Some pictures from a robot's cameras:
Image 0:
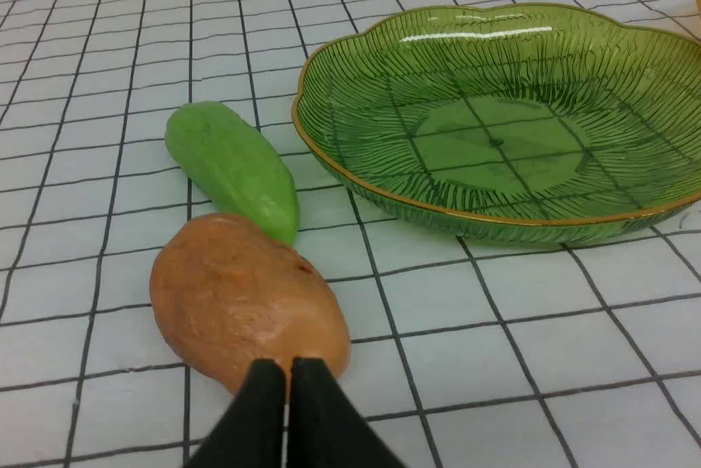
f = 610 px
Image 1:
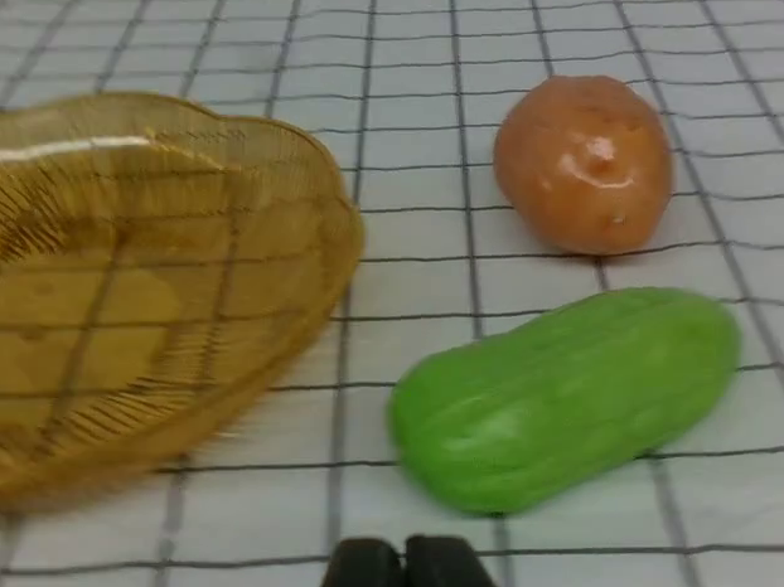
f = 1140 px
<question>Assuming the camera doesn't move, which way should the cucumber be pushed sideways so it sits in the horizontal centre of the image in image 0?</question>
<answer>Right</answer>
